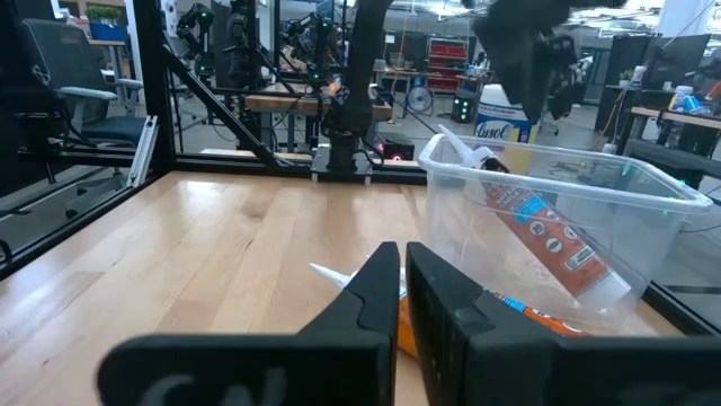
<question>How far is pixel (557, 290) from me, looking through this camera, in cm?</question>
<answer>It's roughly 35.0 centimeters from the lens.</answer>
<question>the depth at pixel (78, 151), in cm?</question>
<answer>Around 76.4 centimeters.</answer>
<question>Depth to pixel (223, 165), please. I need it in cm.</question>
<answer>The depth is 74.5 centimeters.</answer>
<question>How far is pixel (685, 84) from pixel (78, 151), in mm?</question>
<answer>I'd say 3362 millimeters.</answer>
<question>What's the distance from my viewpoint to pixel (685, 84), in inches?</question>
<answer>96.8 inches from the camera.</answer>
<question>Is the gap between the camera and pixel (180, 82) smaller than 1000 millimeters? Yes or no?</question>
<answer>Yes.</answer>
